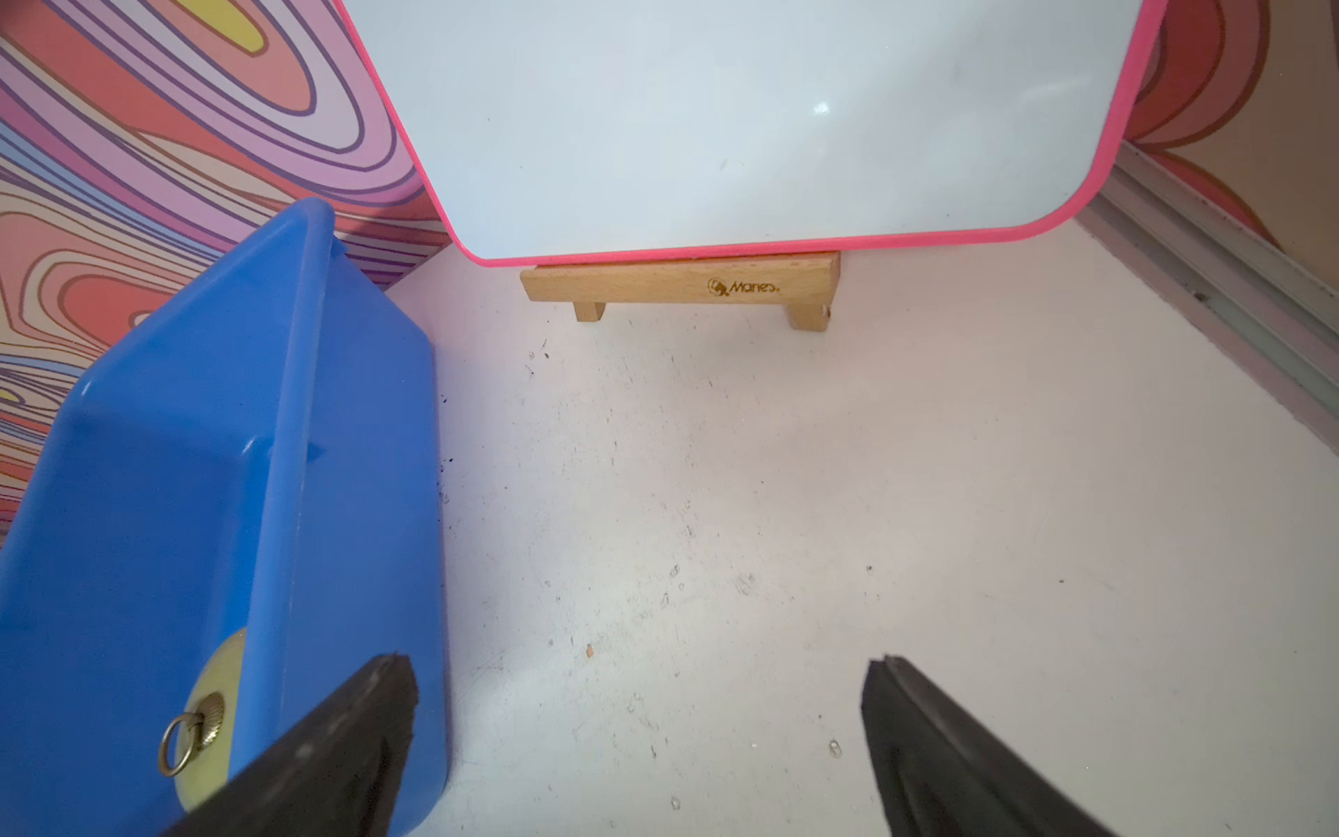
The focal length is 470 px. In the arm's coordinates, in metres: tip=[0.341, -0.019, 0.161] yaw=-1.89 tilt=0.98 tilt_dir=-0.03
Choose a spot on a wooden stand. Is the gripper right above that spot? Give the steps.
Wooden stand: at (760, 280)
Where the gripper would land: (776, 674)
Error right in the picture ≈ 0.020 m (measured in the arm's xy plane; from this camera angle, the point appears left of the landing spot)
Error up in the picture ≈ 0.165 m
Picture right, in the arm's axes = (cos(yaw), sin(yaw)) = (cos(-1.89), sin(-1.89)) = (-0.314, -0.949)
Picture up, in the arm's axes = (-sin(yaw), cos(yaw)) = (0.949, -0.314)
Move = error right * picture right + error up * picture up = 0.020 * (-0.314, -0.949) + 0.165 * (0.949, -0.314) = (0.150, -0.071) m
New position = tip + move = (0.341, -0.019) + (0.150, -0.071) = (0.491, -0.090) m
Length of the move = sqrt(0.150^2 + (-0.071)^2) = 0.166 m
Lined up (within 0.02 m)? 0.166 >= 0.02, so no
